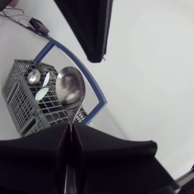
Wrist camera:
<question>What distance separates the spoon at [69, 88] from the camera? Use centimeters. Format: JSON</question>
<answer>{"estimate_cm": 10.3}</answer>
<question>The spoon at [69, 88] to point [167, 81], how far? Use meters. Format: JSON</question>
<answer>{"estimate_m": 0.728}</answer>
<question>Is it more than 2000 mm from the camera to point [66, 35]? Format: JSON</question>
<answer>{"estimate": false}</answer>
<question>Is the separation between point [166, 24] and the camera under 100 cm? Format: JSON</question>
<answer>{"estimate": true}</answer>
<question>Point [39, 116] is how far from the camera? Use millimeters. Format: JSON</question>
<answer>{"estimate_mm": 207}</answer>
